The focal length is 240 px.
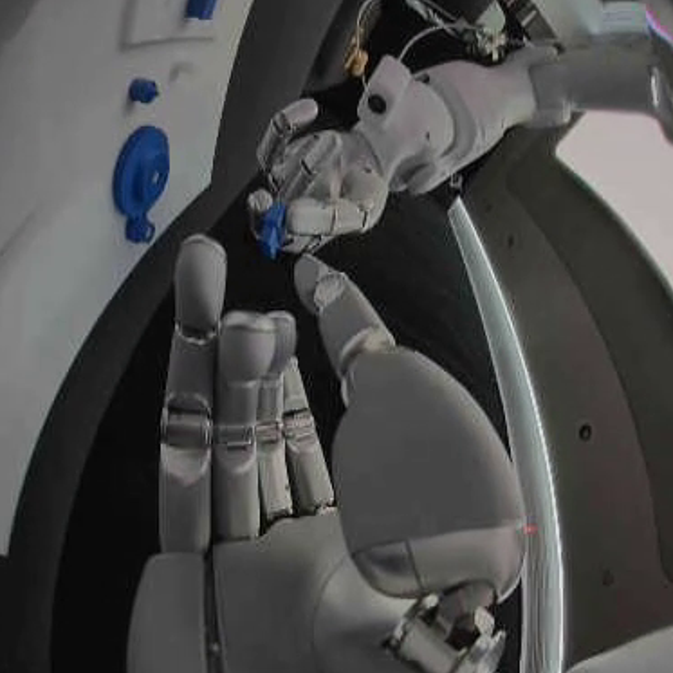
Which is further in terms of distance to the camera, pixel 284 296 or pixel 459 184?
pixel 459 184

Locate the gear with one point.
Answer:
(139, 175)

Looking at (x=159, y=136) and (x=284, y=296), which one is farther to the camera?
(x=284, y=296)

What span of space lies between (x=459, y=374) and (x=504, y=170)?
1756mm

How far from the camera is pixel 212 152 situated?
0.253 meters

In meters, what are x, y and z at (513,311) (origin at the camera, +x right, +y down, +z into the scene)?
(1.232, -0.171, 1.447)

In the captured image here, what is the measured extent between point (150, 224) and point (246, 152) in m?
0.290

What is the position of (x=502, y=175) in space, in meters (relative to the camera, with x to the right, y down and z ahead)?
(1.499, -1.219, 1.776)

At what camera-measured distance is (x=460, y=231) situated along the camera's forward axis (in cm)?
225.1

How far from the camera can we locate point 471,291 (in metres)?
1.846

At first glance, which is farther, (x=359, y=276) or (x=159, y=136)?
(x=359, y=276)

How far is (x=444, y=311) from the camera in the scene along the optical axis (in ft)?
4.666

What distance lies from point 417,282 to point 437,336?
0.299 meters

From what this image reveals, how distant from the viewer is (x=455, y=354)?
1.269 meters

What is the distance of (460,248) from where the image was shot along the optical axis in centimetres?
219.3

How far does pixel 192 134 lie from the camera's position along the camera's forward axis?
0.195 m

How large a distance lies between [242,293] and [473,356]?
132.5 centimetres

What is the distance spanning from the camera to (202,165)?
0.247m

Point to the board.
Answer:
(18,298)
